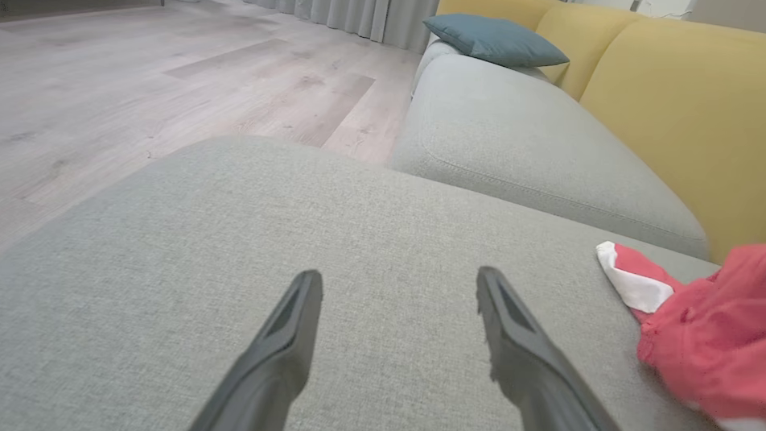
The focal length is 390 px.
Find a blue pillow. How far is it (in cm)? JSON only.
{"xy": [491, 39], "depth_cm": 154.5}
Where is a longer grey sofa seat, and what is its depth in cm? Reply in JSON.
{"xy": [55, 369], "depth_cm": 18.2}
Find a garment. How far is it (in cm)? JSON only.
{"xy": [763, 355], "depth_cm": 19.8}
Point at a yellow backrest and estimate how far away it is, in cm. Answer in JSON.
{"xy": [763, 118], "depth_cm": 67.7}
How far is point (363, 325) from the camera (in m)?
0.24
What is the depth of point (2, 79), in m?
1.17
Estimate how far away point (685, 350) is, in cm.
22.0
